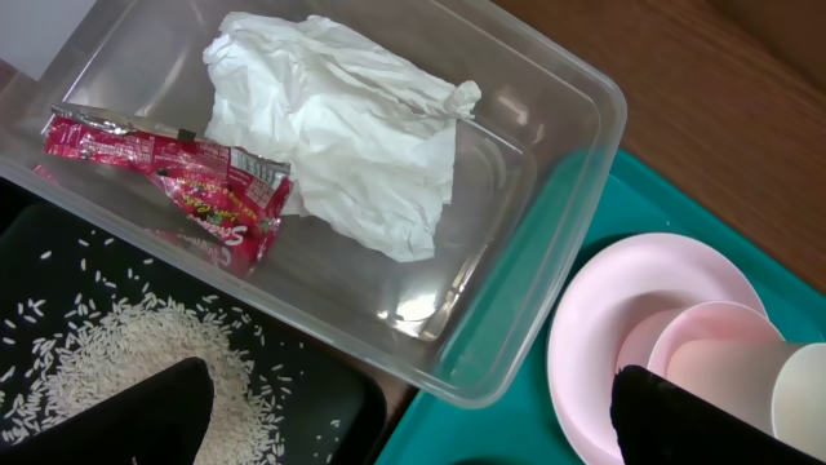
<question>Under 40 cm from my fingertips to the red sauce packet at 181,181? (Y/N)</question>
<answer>Y</answer>
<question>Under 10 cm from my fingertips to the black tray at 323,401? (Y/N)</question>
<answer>N</answer>
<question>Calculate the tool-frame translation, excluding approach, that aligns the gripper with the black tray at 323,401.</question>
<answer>6.0 cm left / 14.9 cm down</answer>
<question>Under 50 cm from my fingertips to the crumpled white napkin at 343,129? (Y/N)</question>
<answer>Y</answer>
